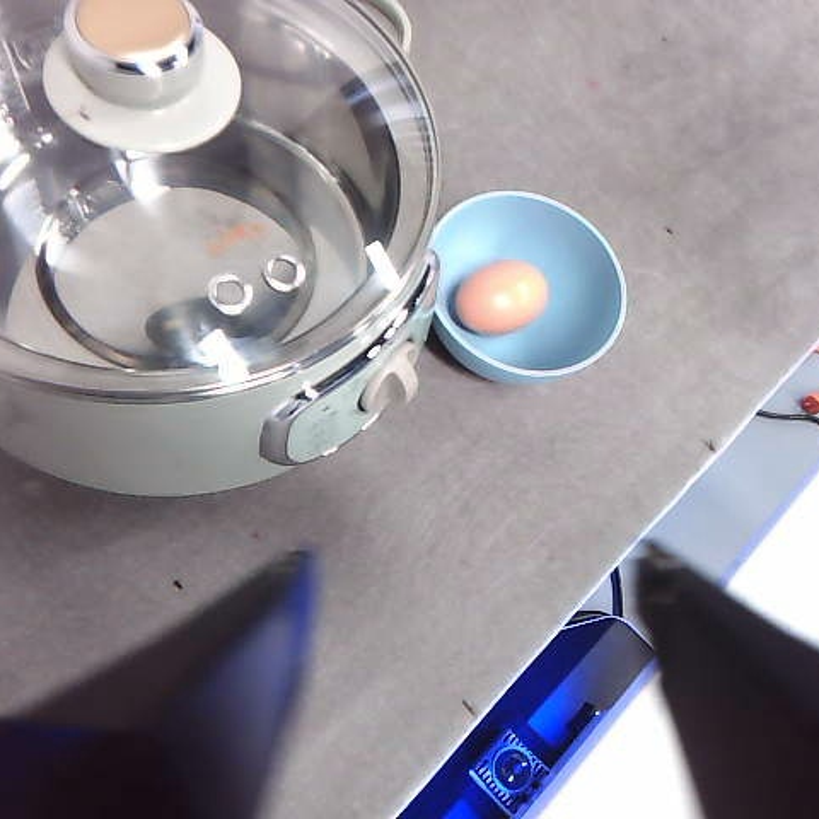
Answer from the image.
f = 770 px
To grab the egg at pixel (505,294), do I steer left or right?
Relative to my fingers, the egg at pixel (505,294) is on my right.
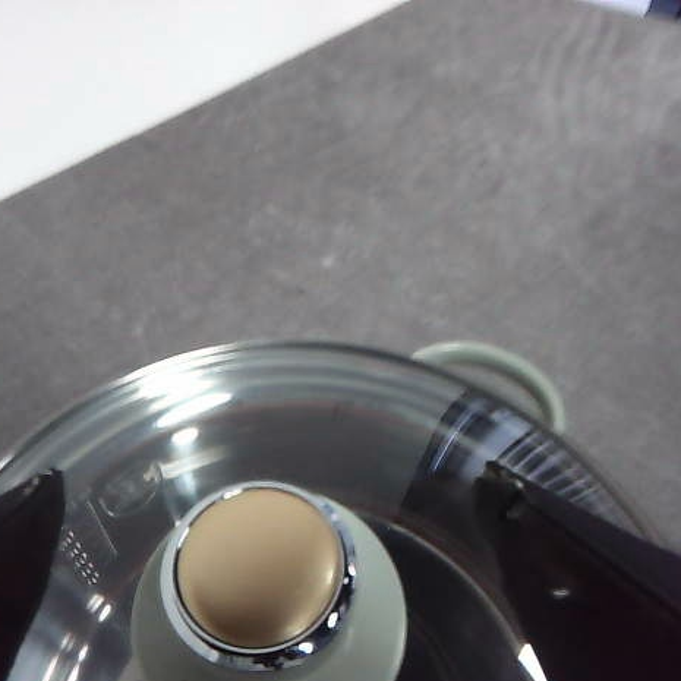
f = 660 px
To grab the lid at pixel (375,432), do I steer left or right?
Relative to my fingers, the lid at pixel (375,432) is on my right.
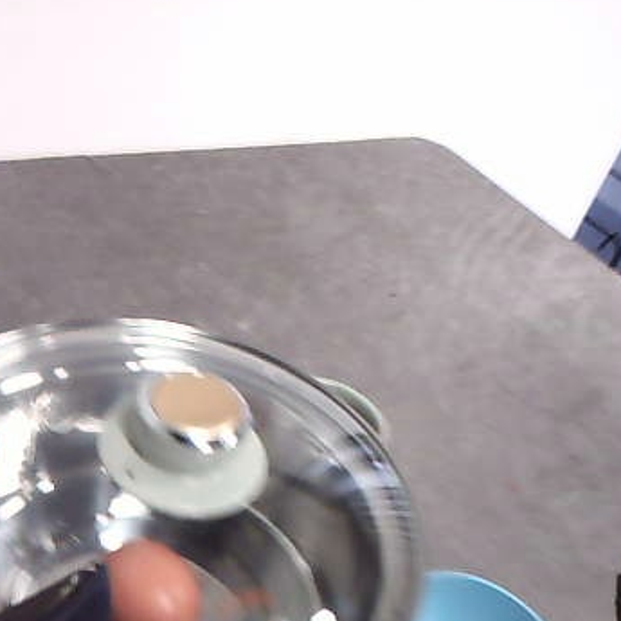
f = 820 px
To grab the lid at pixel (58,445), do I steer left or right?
Relative to my fingers, the lid at pixel (58,445) is on my left.
